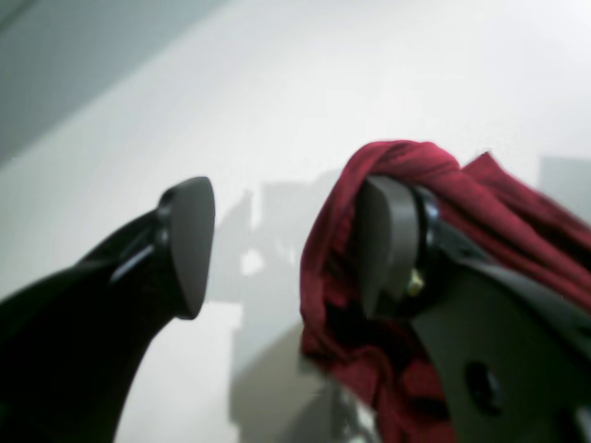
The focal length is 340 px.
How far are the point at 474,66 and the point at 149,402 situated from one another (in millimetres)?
355

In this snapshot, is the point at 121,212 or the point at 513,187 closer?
the point at 513,187

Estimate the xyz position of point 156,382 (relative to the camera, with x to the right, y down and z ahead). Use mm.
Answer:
(-114, 132, 272)

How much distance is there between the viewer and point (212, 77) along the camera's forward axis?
0.962 ft

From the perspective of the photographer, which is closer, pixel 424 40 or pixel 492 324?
pixel 492 324

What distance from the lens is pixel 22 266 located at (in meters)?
0.331

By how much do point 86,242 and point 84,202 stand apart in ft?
0.128

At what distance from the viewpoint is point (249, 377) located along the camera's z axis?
249 mm

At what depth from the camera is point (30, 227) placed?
1.094 feet

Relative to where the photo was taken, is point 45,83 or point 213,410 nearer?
point 213,410

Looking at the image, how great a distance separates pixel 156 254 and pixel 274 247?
6.99 inches

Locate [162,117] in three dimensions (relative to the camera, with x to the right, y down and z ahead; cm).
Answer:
(-12.1, -9.5, 30.3)

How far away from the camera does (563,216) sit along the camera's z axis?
0.190 meters

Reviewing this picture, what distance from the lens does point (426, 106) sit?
23.6 centimetres

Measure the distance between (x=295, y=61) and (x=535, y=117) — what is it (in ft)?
0.576

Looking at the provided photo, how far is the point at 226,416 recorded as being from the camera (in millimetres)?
251

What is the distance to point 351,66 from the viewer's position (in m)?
0.256
